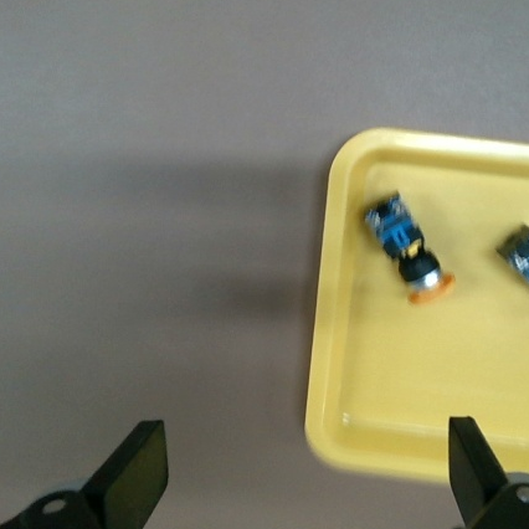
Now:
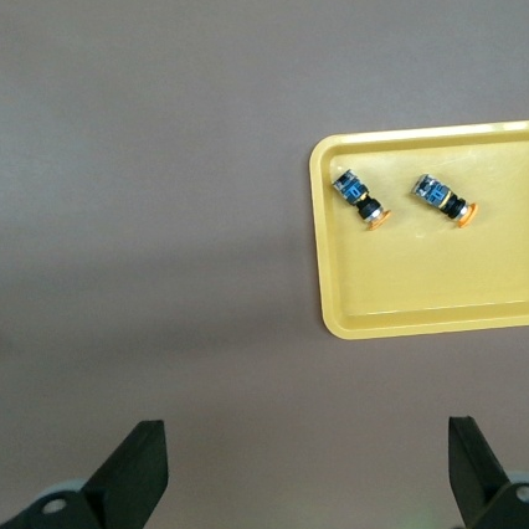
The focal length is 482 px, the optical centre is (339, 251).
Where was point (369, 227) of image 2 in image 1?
[412, 298]
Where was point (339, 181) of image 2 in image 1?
[376, 213]
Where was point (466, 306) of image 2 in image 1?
out of view
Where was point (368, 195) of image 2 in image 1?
[421, 246]
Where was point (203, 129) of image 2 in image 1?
[161, 75]
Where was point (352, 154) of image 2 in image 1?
[407, 166]
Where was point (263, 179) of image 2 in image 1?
[250, 179]
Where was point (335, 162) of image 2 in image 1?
[377, 173]
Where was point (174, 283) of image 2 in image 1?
[83, 316]
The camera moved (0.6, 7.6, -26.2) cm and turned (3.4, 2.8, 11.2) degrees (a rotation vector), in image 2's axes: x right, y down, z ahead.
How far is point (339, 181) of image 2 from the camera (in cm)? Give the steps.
Match in image 1: (376, 213)
Lens distortion: small
Without the rotation = (376, 213) rotated by (-3.4, -2.8, -11.2) degrees = (347, 237)
Disparity in y = 237 - 181 = 56 px
Pixels from centre = 237 - 251 = -14 px
Depth = (focal length · move down - pixels from centre · move ahead) / disparity = (482 · 7.6 - (-14) · (-26.2)) / 56 = (3663.2 - 366.8) / 56 = 3296.4 / 56 = 58.9 cm
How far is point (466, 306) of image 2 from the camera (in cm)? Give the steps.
Match in image 1: out of view, so can't triangulate
Estimated depth ≈ 65.8 cm
